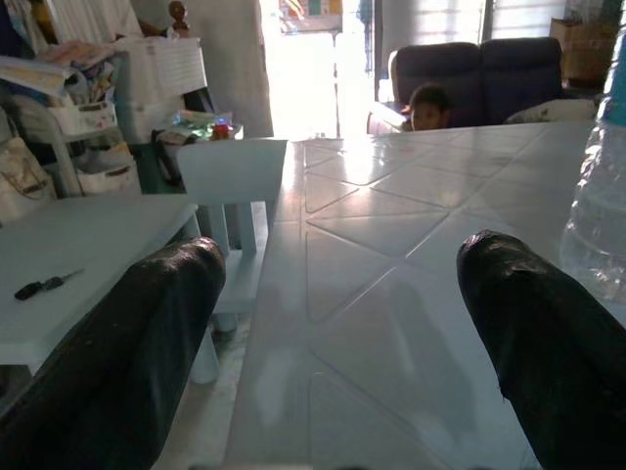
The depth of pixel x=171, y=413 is 0.08 m.
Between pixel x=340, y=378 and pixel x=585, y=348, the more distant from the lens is pixel x=340, y=378.
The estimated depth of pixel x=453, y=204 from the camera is 0.37 m.
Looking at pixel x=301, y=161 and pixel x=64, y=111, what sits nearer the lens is pixel x=301, y=161.
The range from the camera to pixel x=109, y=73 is 1.32 m.
